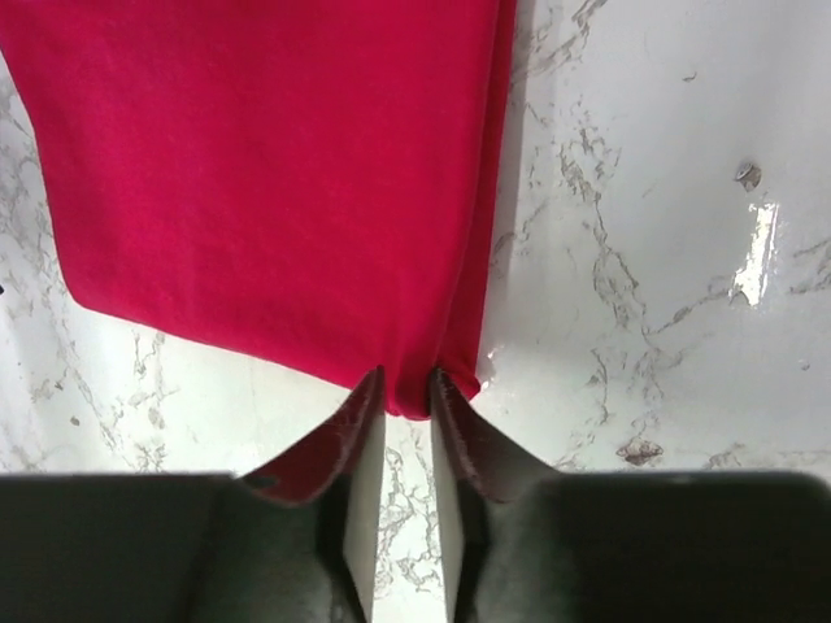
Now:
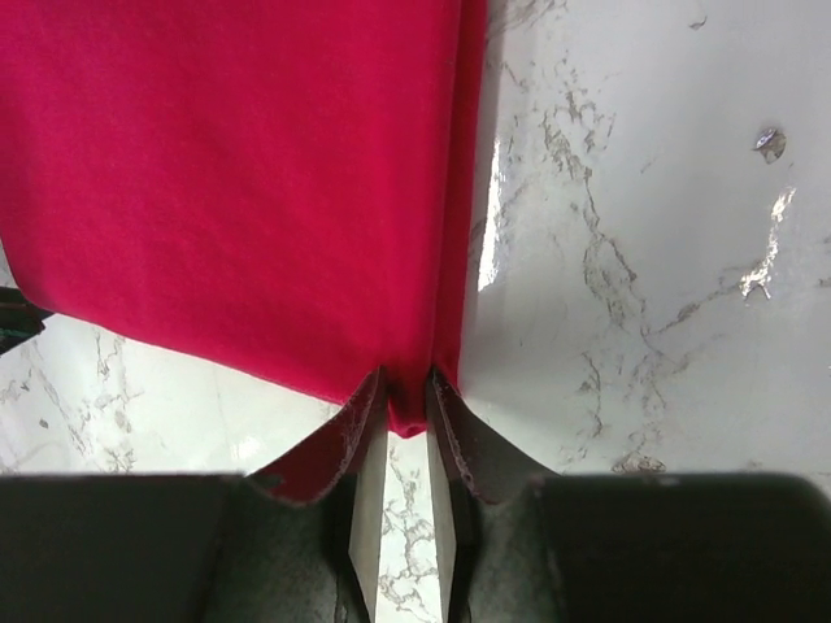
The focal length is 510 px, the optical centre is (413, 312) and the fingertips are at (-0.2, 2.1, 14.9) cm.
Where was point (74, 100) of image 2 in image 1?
[135, 120]
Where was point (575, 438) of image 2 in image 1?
[584, 425]
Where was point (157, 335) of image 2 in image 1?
[202, 331]
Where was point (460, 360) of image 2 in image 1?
[479, 356]
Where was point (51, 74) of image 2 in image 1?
[114, 97]
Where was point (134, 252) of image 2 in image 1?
[185, 255]
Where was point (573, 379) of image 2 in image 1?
[583, 373]
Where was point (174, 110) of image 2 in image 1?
[229, 130]
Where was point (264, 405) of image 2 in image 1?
[297, 400]
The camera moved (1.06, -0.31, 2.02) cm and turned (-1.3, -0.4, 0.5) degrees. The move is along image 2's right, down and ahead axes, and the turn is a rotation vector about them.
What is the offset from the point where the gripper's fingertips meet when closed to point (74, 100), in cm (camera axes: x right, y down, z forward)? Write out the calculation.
In image 1: (135, 120)
Lens distortion: small
Without the rotation = (135, 120) rotated by (1.3, 0.4, -0.5) degrees = (135, 110)
Shift in x = 135 - 74 = 61 px
Pixels from centre = 135 - 413 = -278 px
Depth = (focal length × move right - pixels from centre × move ahead) / shift = (510 × 1.06 - (-278) × 2.02) / 61 = (540.6 - (-561.56)) / 61 = 1102.16 / 61 = 18.1 cm
Right of the camera ≈ -12.2 cm
Down from the camera ≈ -7.6 cm
Offset = (right, down, depth) - fingertips = (-12.2, -7.6, 18.1) - (-0.2, 2.1, 14.9) = (-12.0, -9.7, 3.2) cm
Is that point where the fingertips would close? no
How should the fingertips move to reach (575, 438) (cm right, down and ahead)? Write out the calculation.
In image 1: (584, 425)
Lens distortion: small
Without the rotation = (584, 425) rotated by (1.3, 0.4, -0.5) degrees = (588, 412)
Shift in y = 412 - 438 = -26 px
Pixels from centre = 412 - 312 = 100 px
Depth = (focal length × move down - pixels from centre × move ahead) / shift = (510 × (-0.31) - 100 × 2.02) / (-26) = (-158.1 - 202) / (-26) = -360.1 / (-26) = 13.9 cm
Right of the camera = (x - centre x) × depth / focal length = (575 - 413) × 13.9 / 510 = 4.4 cm
Down from the camera = (y - centre y) × depth / focal length = (438 - 312) × 13.9 / 510 = 3.4 cm
Offset = (right, down, depth) - fingertips = (4.4, 3.4, 13.9) - (-0.2, 2.1, 14.9) = (4.6, 1.3, -1.0) cm
Is that point where the fingertips would close? maybe
